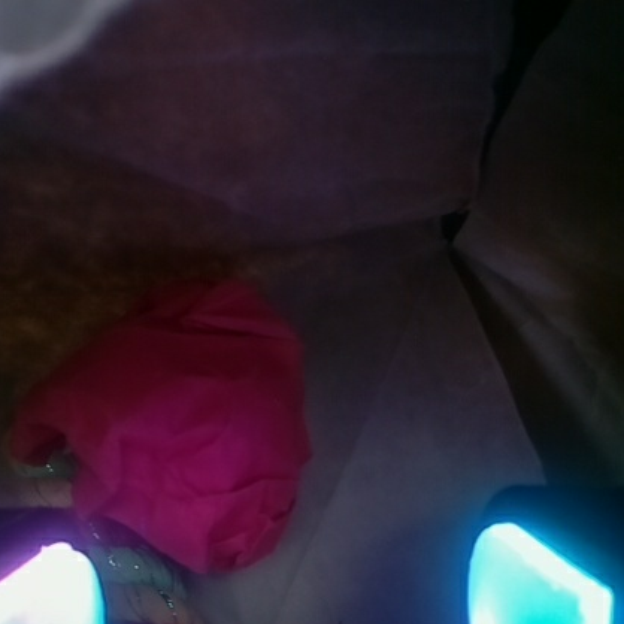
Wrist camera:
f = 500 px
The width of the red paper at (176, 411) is fifty millimetres.
